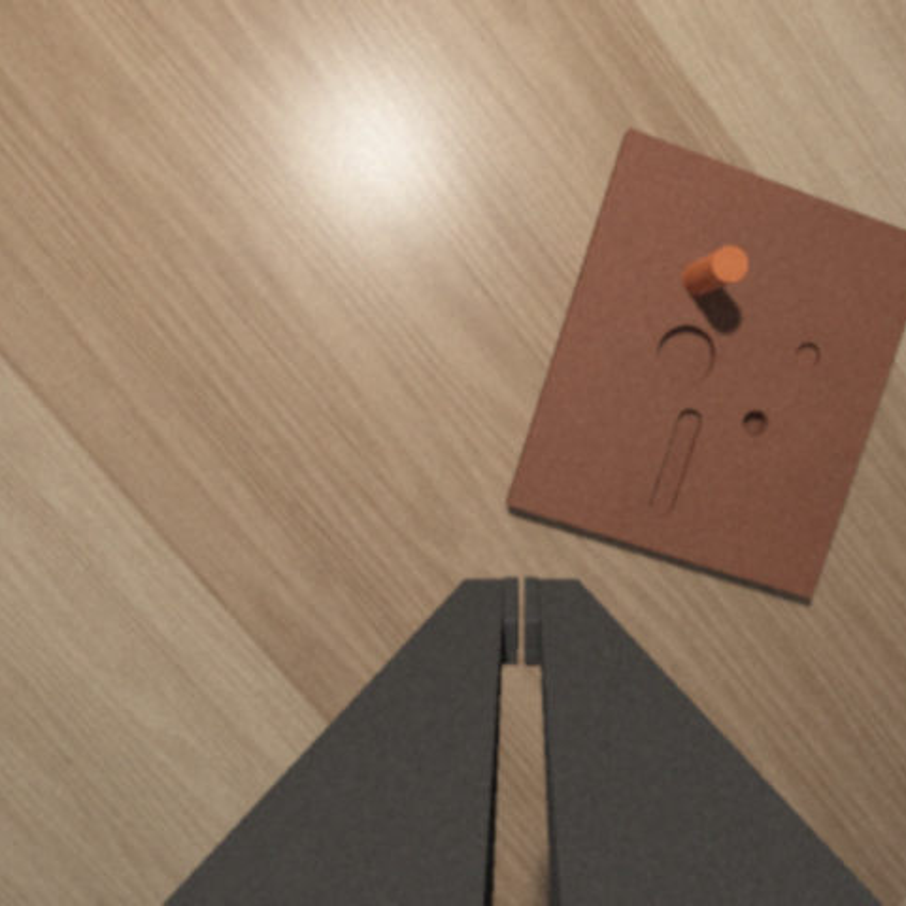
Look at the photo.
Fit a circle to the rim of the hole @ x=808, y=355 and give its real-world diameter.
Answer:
12 millimeters.
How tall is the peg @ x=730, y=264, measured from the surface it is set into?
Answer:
38 millimeters.
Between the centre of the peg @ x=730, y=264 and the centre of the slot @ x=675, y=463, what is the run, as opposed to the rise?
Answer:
79 millimeters.
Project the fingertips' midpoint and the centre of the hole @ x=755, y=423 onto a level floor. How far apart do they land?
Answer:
125 millimeters.
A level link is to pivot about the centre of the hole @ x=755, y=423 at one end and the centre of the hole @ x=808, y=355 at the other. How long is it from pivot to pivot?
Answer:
37 millimeters.
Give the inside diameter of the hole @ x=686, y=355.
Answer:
26 millimeters.
